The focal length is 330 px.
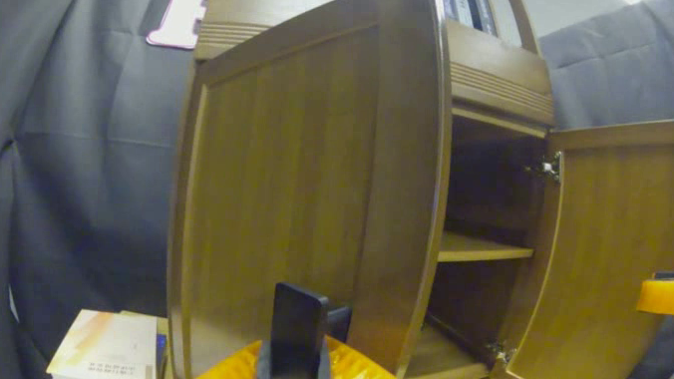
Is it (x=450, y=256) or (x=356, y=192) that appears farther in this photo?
(x=450, y=256)

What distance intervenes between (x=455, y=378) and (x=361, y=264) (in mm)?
596

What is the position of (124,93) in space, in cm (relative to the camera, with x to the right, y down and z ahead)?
(-64.3, -33.9, 77.6)

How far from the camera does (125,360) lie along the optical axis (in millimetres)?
412

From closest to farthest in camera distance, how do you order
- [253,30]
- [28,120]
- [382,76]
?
1. [382,76]
2. [253,30]
3. [28,120]

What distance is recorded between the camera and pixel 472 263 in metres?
0.716

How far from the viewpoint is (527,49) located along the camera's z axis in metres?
0.542

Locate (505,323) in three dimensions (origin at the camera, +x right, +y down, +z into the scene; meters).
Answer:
(0.366, 0.317, 0.551)

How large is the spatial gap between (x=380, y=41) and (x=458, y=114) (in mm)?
338

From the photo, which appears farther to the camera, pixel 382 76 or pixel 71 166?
pixel 71 166

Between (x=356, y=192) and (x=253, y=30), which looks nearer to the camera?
(x=356, y=192)

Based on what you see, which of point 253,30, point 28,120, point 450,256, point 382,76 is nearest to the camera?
point 382,76

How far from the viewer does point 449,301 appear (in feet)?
2.545

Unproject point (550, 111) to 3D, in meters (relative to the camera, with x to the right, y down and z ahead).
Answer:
(0.429, -0.166, 0.507)

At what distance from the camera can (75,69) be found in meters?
0.683

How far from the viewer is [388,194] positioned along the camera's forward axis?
0.163m

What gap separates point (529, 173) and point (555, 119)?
136 mm

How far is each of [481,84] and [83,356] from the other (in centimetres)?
88.7

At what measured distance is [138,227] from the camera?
80.0cm

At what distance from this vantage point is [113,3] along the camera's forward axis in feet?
2.380

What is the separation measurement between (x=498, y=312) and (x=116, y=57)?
52.08 inches

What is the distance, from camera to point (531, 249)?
528 millimetres

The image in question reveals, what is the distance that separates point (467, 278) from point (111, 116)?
1.121 m
